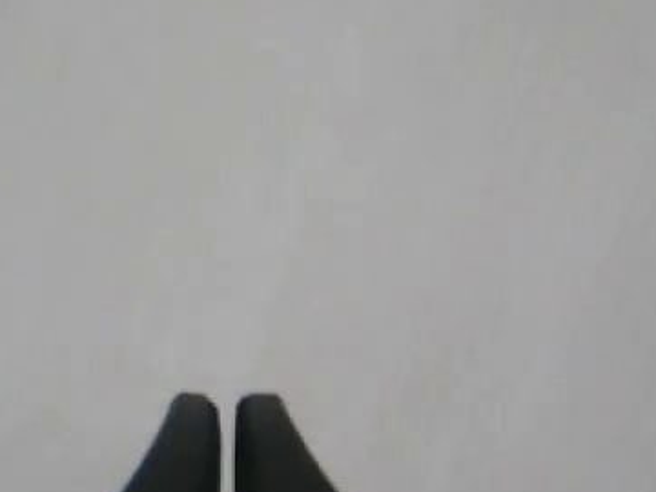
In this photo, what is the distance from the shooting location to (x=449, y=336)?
20.1cm

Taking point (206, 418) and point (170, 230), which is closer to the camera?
point (206, 418)

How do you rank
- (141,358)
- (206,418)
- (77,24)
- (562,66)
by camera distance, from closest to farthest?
(206,418)
(77,24)
(141,358)
(562,66)

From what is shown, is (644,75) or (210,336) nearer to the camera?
(210,336)

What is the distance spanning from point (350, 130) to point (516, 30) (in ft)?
0.135

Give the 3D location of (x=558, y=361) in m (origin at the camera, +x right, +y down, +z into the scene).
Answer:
(0.053, 0.027, 0.215)

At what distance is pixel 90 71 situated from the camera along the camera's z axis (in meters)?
0.154

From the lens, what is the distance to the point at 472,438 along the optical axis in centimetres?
21.0

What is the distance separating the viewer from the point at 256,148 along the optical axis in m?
0.171

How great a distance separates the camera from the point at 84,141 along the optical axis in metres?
0.157

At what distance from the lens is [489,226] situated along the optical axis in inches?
7.77

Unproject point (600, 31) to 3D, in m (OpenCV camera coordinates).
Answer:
(0.057, -0.045, 0.196)

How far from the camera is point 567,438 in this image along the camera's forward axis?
22.2 cm

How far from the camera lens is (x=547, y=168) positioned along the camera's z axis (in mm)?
199

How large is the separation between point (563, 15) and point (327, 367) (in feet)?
0.289

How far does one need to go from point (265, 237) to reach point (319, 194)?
0.046ft

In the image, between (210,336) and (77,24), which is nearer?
(77,24)

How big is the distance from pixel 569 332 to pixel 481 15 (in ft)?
0.251

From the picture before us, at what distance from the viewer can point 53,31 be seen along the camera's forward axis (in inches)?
5.90

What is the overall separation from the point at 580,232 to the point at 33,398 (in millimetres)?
123

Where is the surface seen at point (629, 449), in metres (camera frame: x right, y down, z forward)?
(0.073, 0.049, 0.231)

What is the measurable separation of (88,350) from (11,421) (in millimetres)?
19

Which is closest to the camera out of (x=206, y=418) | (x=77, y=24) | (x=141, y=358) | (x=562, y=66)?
(x=206, y=418)
